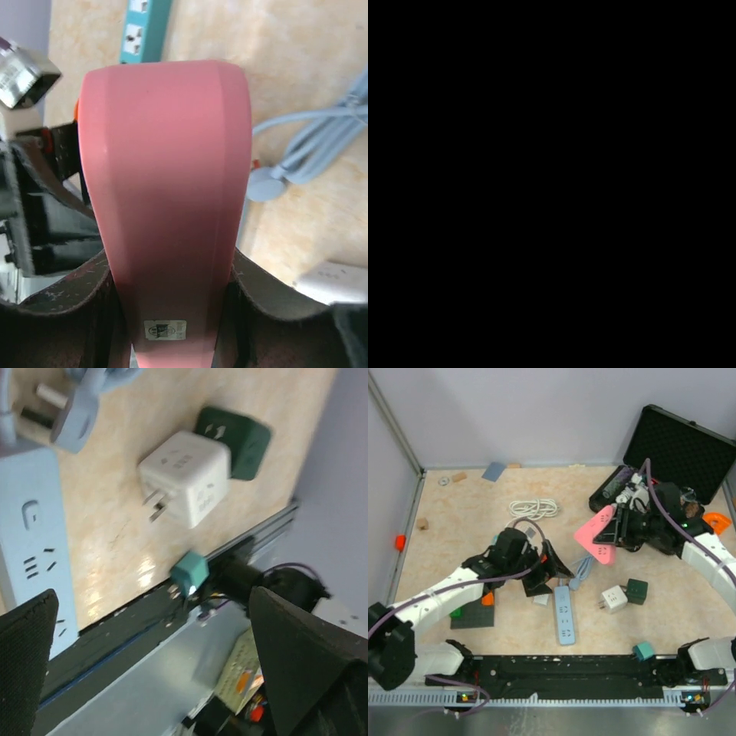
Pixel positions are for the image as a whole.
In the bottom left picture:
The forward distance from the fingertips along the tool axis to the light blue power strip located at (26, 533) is 5.4cm.
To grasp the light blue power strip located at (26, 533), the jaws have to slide left.
